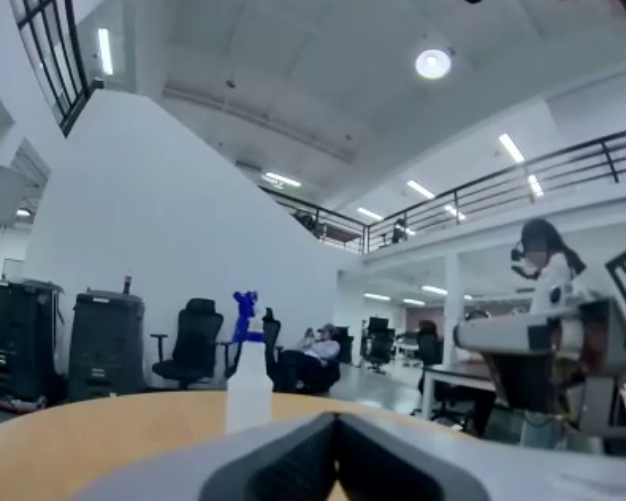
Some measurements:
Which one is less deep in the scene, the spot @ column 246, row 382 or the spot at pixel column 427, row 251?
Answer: the spot @ column 246, row 382
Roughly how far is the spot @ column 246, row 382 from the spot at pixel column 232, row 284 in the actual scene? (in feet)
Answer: 7.8 feet
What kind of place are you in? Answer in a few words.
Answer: A large open office or workshop
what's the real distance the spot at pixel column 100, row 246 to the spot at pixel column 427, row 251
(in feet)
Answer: 14.4 feet
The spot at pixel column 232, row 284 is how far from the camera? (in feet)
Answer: 8.4 feet
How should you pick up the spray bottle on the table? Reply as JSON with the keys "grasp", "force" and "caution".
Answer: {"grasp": "close the jaws around the white body, below the trigger", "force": "gentle but firm", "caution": "keep it upright and avoid squeezing the trigger"}
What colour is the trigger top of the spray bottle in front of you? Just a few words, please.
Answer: Bright blue
